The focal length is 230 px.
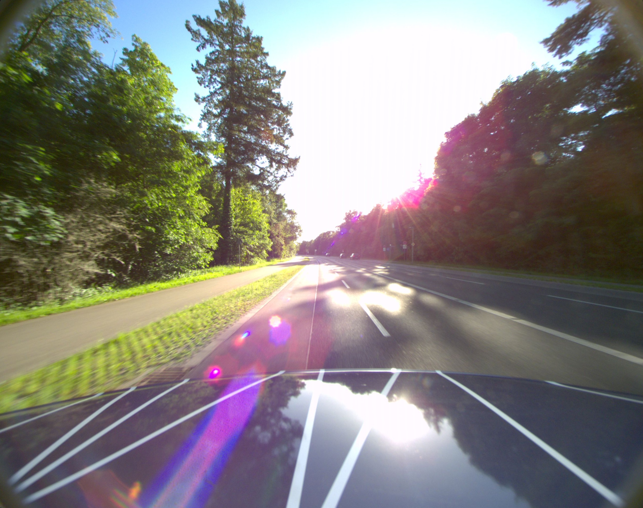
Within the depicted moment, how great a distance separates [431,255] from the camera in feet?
108

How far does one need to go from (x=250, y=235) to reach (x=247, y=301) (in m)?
20.7

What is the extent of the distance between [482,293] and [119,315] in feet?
38.8

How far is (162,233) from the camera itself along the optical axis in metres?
10.4

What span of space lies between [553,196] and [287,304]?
22.2m

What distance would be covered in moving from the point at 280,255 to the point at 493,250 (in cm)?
4061

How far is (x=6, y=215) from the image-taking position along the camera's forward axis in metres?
4.87

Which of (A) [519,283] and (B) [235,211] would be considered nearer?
(A) [519,283]

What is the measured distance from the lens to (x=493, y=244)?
68.4 ft

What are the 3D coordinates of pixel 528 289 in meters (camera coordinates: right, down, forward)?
(8.22, 1.32, 9.03)

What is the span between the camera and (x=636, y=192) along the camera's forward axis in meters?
11.9

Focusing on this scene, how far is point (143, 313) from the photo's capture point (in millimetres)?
6565

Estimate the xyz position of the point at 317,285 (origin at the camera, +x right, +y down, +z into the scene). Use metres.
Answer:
(-0.26, 1.54, 12.00)

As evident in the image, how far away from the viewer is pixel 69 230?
675 cm

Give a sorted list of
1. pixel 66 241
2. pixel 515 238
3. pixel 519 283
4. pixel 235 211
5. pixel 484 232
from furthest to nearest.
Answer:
pixel 235 211
pixel 484 232
pixel 515 238
pixel 519 283
pixel 66 241

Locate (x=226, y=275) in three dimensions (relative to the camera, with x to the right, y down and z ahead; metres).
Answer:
(-7.20, 1.40, 16.93)

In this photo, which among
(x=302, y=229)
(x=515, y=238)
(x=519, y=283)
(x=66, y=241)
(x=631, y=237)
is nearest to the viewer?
(x=66, y=241)

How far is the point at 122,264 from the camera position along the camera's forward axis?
10.5m

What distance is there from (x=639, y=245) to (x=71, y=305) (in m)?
24.7

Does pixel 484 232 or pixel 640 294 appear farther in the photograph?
pixel 484 232

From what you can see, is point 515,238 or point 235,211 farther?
point 235,211

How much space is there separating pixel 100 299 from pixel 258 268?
17.2 metres

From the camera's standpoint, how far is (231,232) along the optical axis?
2330 centimetres
